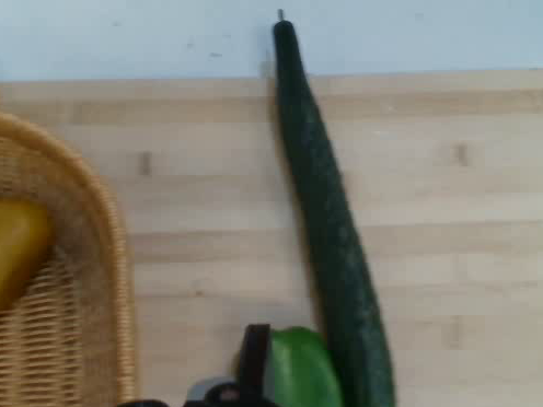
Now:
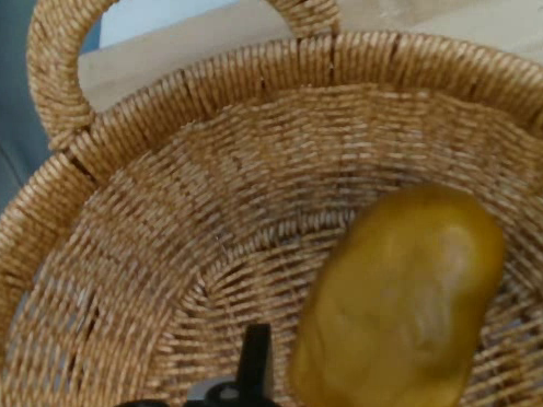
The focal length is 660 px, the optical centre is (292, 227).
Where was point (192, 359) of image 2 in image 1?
out of view
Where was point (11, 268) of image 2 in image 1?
out of view
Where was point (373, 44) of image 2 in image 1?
[8, 119]
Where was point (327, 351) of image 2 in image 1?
out of view
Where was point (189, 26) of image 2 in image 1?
out of view
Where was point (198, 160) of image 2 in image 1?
out of view
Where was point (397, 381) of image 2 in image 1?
out of view
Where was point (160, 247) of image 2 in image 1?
out of view
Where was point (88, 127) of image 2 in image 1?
out of view
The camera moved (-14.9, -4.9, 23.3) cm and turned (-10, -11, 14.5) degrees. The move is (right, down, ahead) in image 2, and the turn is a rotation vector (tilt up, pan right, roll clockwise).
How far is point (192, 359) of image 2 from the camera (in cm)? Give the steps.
In image 1: out of view, so can't triangulate
Estimated depth ≈ 27.4 cm
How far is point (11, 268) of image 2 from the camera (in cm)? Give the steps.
In image 1: out of view, so can't triangulate
Estimated depth ≈ 23.6 cm
